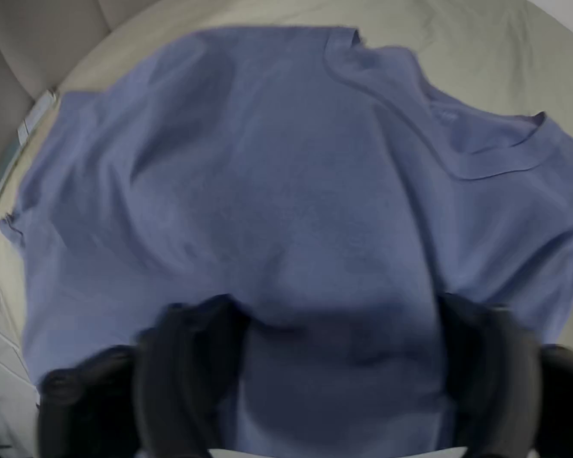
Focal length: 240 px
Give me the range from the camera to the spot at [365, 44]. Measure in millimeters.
143 mm.
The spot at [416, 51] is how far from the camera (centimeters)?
13.6 cm.
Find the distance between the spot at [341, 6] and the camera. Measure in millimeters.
168 mm.
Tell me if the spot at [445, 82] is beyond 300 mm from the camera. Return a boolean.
False
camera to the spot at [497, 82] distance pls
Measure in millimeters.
119 mm.
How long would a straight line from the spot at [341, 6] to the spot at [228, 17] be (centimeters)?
11.6 cm.
